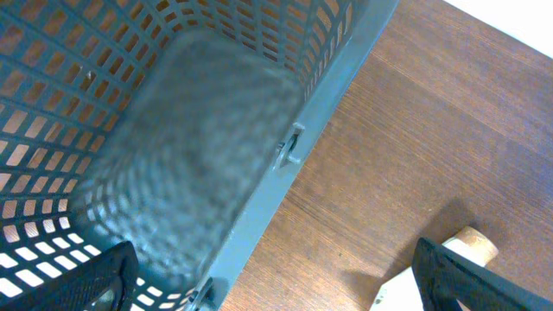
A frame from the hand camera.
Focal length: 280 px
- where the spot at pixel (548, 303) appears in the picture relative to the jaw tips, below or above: below
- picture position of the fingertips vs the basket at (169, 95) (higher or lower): lower
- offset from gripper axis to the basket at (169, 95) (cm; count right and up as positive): (-16.5, -3.2)
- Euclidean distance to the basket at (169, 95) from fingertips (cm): 39.0
